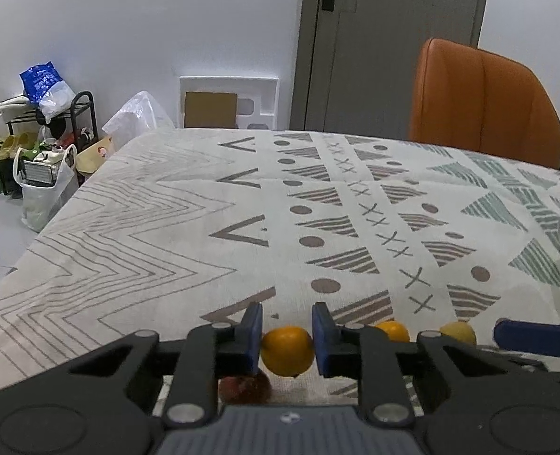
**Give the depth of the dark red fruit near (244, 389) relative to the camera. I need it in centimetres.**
14.4 centimeters

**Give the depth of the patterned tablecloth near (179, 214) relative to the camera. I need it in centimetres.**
27.6 centimeters

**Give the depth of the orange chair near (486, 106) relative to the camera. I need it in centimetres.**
67.8 centimeters

